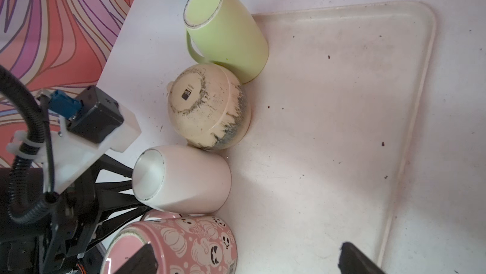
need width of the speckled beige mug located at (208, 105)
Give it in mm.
94 mm
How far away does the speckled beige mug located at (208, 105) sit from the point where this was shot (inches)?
8.6 in
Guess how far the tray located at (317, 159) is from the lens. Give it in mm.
232 mm
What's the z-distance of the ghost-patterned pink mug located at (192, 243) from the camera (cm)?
19.7 cm
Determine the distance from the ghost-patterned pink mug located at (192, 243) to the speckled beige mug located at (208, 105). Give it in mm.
130 mm
